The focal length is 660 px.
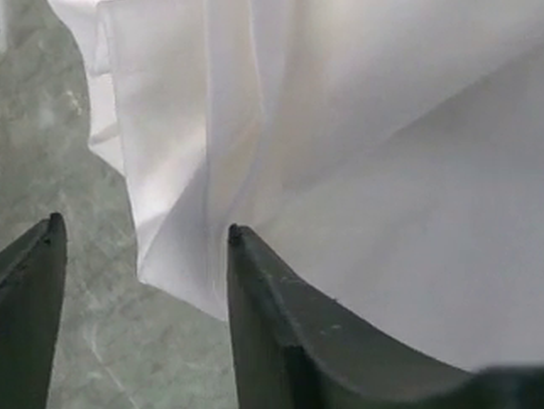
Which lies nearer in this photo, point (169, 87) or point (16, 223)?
point (169, 87)

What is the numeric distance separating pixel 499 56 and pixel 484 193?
3.8 centimetres

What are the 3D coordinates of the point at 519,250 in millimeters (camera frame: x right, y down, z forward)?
(67, 12, 193)

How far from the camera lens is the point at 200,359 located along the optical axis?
9.04 inches

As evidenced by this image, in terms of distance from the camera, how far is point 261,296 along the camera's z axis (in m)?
0.105

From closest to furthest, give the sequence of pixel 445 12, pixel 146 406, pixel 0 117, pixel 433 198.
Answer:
pixel 445 12 → pixel 433 198 → pixel 0 117 → pixel 146 406

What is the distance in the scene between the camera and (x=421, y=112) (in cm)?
18.1

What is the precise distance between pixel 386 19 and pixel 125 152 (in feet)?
0.249

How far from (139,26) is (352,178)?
7.5 cm

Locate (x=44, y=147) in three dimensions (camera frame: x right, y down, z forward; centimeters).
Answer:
(-7.7, -1.9, 21.5)

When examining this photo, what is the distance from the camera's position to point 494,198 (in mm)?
189

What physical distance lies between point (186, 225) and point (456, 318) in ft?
0.280

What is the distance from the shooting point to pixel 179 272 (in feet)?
0.589

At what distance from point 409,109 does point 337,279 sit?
0.192 feet

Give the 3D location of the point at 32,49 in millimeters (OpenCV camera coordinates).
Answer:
(-77, -50, 204)

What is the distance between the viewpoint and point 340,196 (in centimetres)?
19.8

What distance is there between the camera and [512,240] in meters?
0.192

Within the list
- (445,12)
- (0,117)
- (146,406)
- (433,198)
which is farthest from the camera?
(146,406)

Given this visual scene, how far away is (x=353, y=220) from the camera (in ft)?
0.656

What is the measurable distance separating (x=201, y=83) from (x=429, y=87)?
0.058 metres

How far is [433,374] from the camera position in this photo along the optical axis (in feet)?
0.240

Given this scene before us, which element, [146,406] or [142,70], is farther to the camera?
[146,406]

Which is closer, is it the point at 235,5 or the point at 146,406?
the point at 235,5
